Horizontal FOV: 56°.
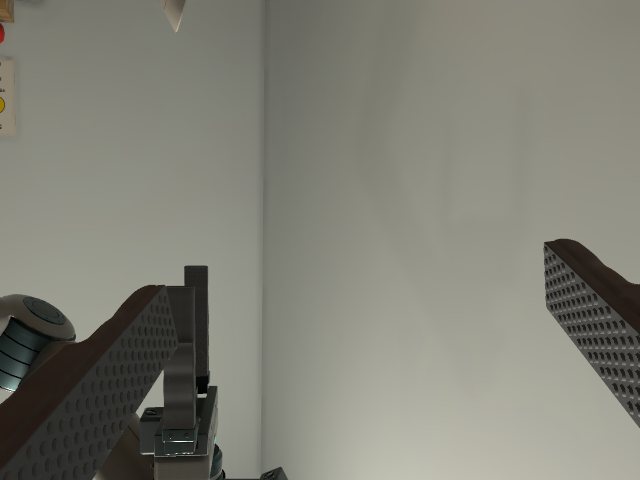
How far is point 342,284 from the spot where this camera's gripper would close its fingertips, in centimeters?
97.0

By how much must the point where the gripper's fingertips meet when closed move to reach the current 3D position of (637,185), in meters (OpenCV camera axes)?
(0.257, -0.065, 0.298)

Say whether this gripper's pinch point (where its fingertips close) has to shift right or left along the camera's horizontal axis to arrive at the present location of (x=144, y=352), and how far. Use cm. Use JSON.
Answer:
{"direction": "left", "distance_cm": 6.6}

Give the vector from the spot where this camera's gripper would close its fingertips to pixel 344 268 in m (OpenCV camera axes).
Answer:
(0.036, 0.036, 0.956)

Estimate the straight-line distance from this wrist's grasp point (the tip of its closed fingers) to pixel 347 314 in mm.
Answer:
952

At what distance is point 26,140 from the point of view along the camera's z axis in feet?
5.216

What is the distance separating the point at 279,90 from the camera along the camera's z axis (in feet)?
5.298

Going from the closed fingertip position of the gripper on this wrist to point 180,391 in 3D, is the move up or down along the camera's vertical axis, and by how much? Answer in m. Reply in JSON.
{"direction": "down", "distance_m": 0.107}

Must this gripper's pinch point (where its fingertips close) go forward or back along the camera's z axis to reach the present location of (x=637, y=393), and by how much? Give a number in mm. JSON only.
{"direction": "back", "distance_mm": 74}

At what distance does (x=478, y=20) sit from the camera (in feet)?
2.377

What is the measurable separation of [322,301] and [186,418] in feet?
2.622

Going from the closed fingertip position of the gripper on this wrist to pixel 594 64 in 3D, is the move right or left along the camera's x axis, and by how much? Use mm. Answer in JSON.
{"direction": "right", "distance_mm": 241}

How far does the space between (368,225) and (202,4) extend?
1012 millimetres

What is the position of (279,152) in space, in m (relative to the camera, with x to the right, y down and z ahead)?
(-0.110, -0.237, 1.621)

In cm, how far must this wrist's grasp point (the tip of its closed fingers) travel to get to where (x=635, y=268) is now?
39.5

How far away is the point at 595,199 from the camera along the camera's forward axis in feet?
1.803

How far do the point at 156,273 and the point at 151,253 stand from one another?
0.196 ft

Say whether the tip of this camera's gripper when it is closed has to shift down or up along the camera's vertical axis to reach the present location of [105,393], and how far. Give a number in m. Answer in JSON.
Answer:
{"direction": "down", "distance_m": 0.021}

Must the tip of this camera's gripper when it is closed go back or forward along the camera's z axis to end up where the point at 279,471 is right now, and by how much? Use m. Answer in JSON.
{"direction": "forward", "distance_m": 0.376}

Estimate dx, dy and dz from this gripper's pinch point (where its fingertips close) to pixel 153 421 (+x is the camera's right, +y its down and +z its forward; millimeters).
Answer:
(-168, 152, 356)
